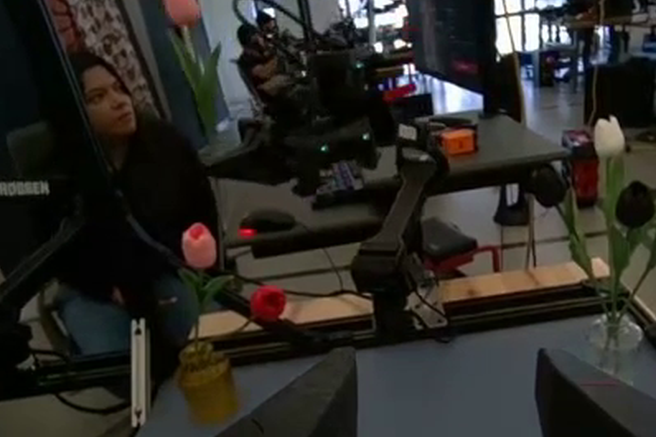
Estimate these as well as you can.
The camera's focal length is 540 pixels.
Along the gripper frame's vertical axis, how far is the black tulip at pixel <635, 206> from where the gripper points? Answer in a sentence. Shift 5.4cm down.
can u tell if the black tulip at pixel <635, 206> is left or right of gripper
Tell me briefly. Right, as far as I can tell.
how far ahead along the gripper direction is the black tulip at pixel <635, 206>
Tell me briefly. Roughly 37.9cm.
